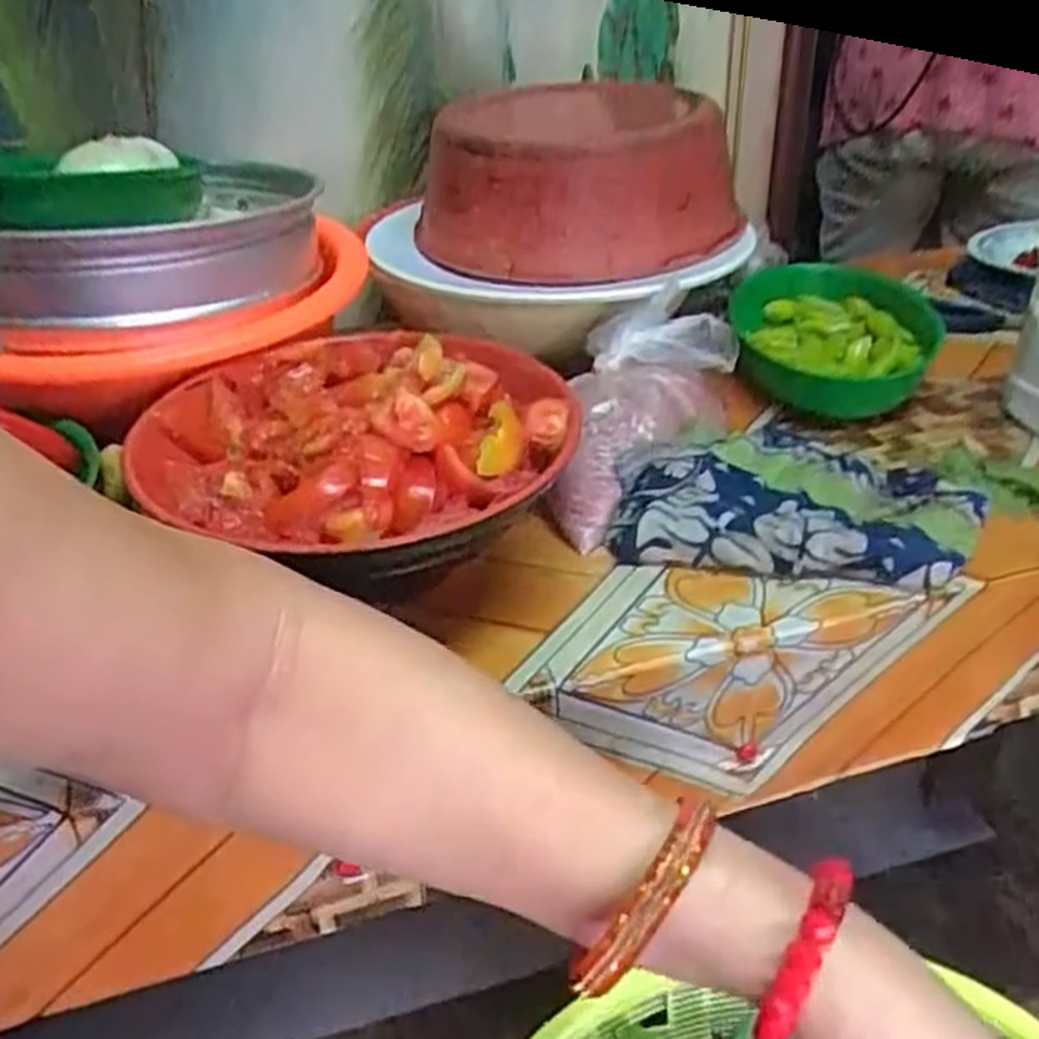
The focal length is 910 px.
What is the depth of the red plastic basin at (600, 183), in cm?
60.7
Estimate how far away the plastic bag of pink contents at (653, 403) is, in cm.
48.6
